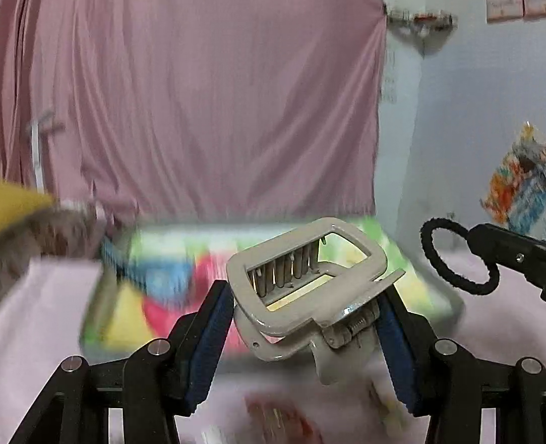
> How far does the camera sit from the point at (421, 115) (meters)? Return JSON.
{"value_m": 1.30}
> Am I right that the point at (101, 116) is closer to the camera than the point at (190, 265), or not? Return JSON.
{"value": false}
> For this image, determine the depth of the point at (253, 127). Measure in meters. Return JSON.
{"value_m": 1.22}
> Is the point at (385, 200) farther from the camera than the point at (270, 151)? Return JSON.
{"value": true}
